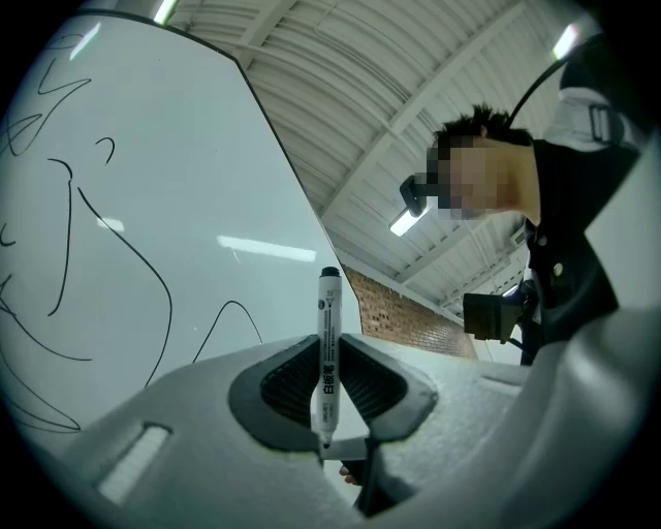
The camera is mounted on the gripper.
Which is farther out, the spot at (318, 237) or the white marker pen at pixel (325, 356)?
The spot at (318, 237).

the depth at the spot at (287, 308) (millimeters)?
242 mm.

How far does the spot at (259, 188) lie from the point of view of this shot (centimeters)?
24.3 cm.

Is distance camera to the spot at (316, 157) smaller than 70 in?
Yes.

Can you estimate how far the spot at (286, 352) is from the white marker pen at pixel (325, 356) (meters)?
0.033 m.

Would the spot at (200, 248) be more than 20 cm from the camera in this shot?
No.

